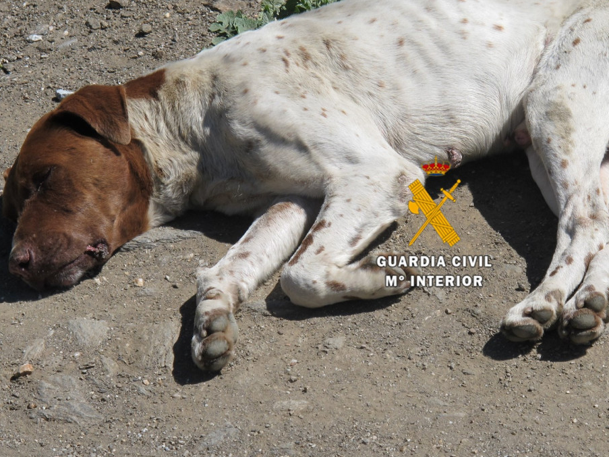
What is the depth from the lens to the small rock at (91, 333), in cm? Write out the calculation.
Opposite edges: (68, 325), (108, 330)
Actual size parallel to the image plane ≈ 21.0 cm
Size in pixels = √((108 - 68)² + (330 - 325)²) = 40 px
Focal length ≈ 810 px
Depth = focal length · actual size / size in pixels = 810 · 21.0 / 40 = 425.2 cm
